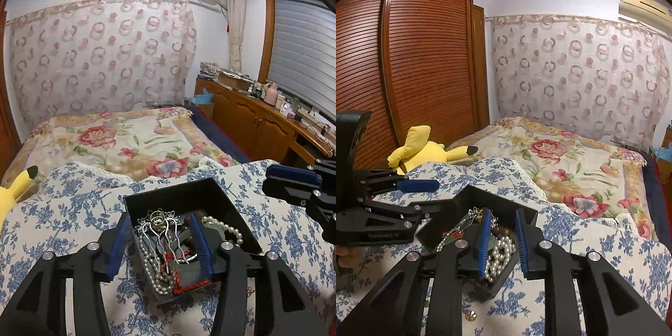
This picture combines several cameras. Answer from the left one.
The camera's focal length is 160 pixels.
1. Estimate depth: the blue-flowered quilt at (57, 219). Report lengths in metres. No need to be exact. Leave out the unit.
0.20
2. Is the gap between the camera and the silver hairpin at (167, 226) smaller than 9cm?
no
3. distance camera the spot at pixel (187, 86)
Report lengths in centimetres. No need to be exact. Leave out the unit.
202
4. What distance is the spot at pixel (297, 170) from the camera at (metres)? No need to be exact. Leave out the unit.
0.11
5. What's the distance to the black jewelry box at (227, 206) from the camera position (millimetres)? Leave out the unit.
197
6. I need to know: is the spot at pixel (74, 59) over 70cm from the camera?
yes
